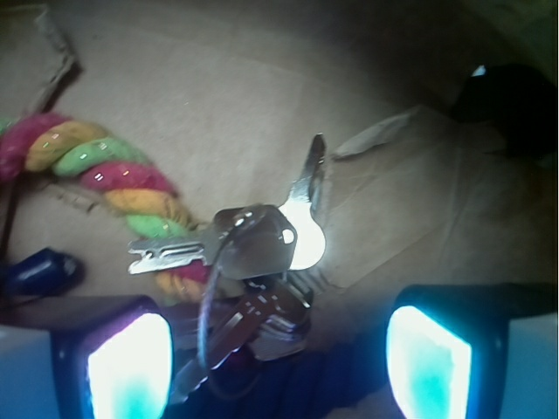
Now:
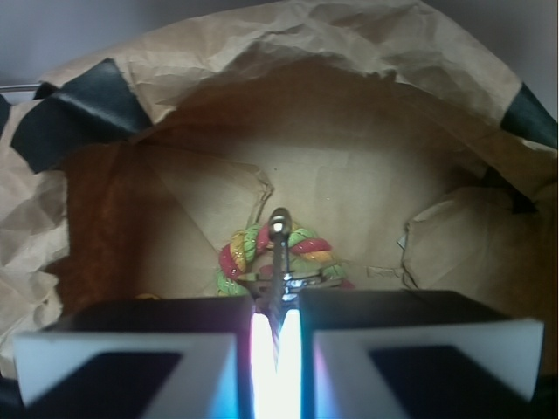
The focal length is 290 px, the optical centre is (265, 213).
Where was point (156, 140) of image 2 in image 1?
out of view
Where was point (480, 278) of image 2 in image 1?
[438, 276]
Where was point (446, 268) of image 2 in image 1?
[384, 253]
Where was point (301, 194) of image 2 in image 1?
[135, 87]
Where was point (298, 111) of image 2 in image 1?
out of view
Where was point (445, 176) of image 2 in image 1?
[393, 96]
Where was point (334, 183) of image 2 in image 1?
[199, 76]
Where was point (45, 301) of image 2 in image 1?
out of view
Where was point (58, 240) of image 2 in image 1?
out of view
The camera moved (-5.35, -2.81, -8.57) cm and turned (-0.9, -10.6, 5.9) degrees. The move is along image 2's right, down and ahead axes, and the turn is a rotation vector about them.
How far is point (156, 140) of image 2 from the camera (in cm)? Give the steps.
Same point in image 1: out of view, so can't triangulate
Depth ≈ 18.6 cm
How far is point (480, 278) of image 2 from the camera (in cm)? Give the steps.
Same point in image 1: (438, 276)
Lens distortion: too large to triangulate
Depth ≈ 17.9 cm
